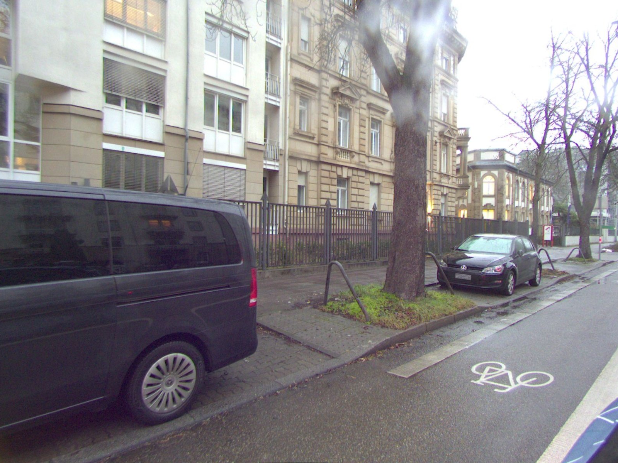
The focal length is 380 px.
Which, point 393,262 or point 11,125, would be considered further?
point 11,125

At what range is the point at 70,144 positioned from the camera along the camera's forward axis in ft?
39.3

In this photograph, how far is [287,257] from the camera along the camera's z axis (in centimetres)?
1105

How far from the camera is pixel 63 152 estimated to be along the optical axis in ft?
39.2

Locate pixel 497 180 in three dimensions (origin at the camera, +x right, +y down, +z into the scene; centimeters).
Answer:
(1973, -514, 4053)

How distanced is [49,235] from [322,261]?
9.60 m

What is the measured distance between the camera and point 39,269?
2.43 metres

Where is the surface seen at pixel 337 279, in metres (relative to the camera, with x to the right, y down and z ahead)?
(0.75, 1.21, 10.07)

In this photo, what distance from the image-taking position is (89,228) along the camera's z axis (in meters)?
2.67

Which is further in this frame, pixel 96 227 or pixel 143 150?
pixel 143 150

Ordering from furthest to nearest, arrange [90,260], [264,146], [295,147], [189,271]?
[295,147] → [264,146] → [189,271] → [90,260]

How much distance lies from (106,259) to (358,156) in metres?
20.5

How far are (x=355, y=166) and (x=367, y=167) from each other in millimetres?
895

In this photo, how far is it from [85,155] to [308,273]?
26.7 ft

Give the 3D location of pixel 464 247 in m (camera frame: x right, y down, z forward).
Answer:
(4.26, 0.42, 10.58)

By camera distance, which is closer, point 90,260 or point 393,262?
point 90,260

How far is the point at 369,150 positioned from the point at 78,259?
862 inches

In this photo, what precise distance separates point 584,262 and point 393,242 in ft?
55.1

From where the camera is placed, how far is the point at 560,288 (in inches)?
414

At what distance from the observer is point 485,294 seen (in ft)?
30.2

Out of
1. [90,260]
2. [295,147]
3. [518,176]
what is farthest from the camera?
[518,176]

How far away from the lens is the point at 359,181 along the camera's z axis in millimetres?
22375

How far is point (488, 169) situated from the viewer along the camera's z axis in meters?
40.5
